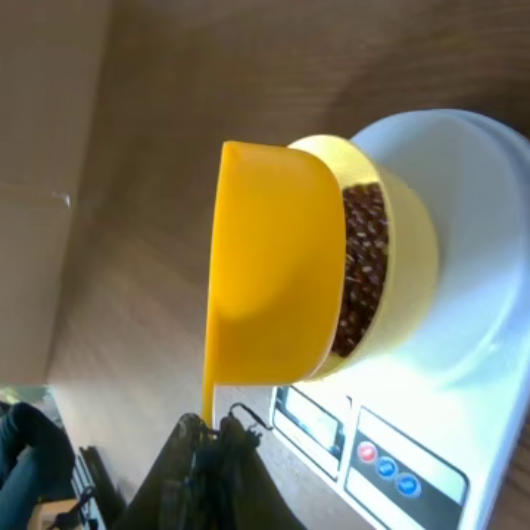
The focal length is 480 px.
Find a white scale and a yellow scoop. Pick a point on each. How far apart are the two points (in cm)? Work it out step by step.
White scale: pixel (401, 429), depth ≈ 24.2 cm
Yellow scoop: pixel (276, 256), depth ≈ 10.1 cm
Offset across the image ≈ 11.8 cm
Depth offset = 24.2 − 10.1 = 14.1 cm
Distance = √(offset across the image² + depth offset²) = √(11.8² + 14.1²) = 18.4 cm
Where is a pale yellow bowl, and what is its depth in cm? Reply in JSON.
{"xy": [411, 280], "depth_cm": 19.4}
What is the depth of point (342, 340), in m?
0.195
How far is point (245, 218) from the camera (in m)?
0.101
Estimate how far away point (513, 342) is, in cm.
19.7
